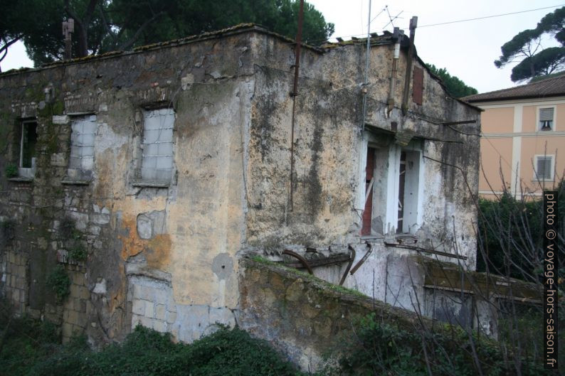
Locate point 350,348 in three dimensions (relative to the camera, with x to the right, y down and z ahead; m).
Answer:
(0.73, 1.73, 5.23)

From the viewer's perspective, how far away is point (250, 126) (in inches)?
256

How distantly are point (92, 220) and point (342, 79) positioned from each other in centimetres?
489

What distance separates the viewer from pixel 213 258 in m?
6.71

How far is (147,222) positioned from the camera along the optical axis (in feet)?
24.7

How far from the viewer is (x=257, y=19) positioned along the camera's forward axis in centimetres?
1641

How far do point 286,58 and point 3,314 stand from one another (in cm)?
761

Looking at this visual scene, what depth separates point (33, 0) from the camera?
13.9m

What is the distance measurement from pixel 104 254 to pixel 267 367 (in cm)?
389

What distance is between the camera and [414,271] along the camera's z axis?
31.7 feet

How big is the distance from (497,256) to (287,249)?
948 centimetres

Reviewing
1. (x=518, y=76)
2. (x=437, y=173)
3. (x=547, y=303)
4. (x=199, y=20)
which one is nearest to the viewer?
(x=547, y=303)

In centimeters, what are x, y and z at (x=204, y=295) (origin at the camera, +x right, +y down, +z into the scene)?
(-109, 150, 677)

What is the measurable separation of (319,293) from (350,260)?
2.47 metres

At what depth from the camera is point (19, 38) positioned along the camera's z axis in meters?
15.5

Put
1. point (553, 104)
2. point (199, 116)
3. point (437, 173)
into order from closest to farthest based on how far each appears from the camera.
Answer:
point (199, 116) → point (437, 173) → point (553, 104)

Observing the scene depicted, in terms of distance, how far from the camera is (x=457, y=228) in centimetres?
1096

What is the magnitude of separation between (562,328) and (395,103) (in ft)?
20.5

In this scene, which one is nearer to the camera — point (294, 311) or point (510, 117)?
point (294, 311)

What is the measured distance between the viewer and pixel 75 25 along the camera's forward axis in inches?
630

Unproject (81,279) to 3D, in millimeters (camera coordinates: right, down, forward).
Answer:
(-3550, 1621, 8570)

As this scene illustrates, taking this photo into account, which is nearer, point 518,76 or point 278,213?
point 278,213

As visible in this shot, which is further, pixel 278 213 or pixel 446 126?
pixel 446 126
